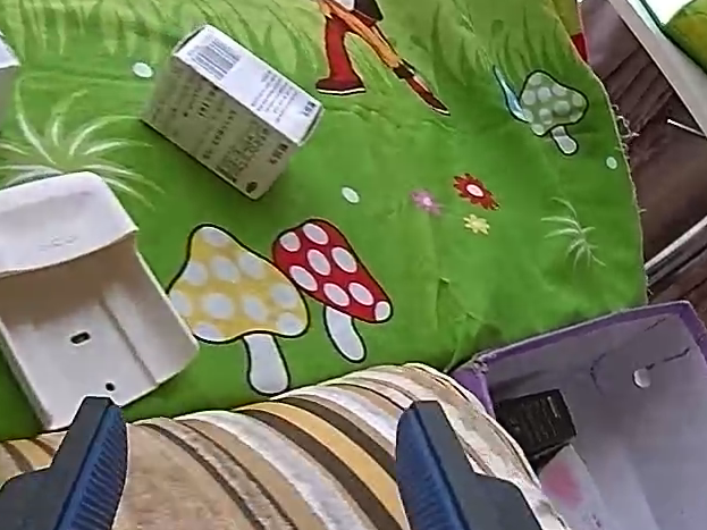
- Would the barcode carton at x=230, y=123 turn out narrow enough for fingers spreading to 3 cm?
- no
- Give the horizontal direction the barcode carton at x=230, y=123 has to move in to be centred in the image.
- right
